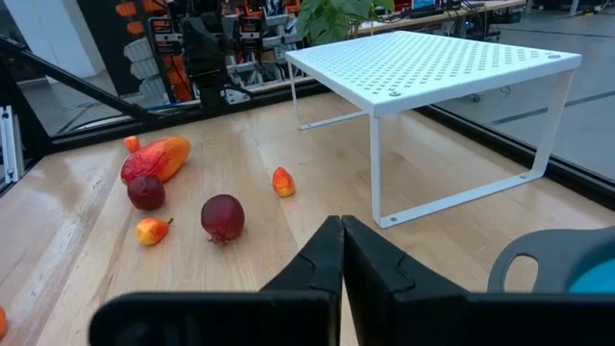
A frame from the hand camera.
Prompt: gripper to the long red-orange fruit seen at (157, 160): go left or go right? Reply in plain English.
Response: Pretty sure it's left.

Prompt: How far is the long red-orange fruit seen at (157, 160) beyond where the jaws currently end, along the gripper axis? In millimetres, please. Reply in plain English.
Response: Looks like 318 mm.

